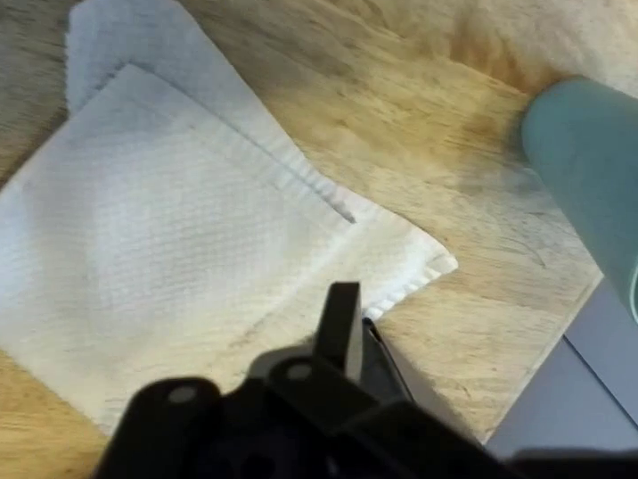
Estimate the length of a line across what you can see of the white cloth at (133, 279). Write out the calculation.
Actual size ≈ 17.9 cm
Edge pixels: (41, 379), (277, 124)
Size in pixels = √((277 − 41)² + (379 − 124)²) = 347 px
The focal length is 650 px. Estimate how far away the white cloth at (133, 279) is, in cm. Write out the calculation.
Depth = focal length × actual size / size in pixels = 650 × 17.9 / 347 = 33.5 cm
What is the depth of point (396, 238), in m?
0.378
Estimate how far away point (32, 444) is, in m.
0.366
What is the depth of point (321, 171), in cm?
33.8
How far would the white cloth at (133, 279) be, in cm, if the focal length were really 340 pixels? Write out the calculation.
Depth = focal length × actual size / size in pixels = 340 × 17.9 / 347 = 17.5 cm
